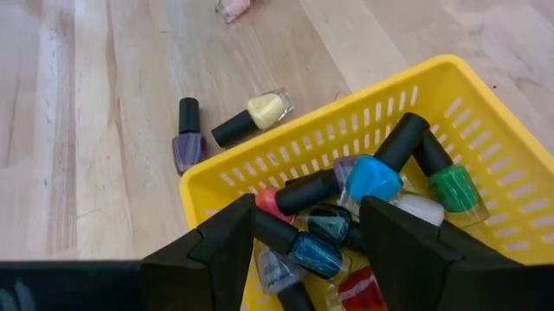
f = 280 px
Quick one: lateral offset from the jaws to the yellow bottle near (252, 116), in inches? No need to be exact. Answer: 1 in to the left or so.
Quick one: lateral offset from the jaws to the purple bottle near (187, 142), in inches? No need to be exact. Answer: 3 in to the left or so.
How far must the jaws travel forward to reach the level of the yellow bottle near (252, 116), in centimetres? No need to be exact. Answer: About 10 cm, forward only.
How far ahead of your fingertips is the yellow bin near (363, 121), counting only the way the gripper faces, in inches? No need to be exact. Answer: Around 2 in to go.
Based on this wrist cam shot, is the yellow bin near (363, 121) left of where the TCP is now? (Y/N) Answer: N
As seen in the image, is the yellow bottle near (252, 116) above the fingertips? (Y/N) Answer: Y.
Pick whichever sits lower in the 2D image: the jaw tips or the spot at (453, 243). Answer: The spot at (453, 243) is lower in the 2D image.
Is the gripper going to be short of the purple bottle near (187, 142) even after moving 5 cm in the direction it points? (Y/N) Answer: Y
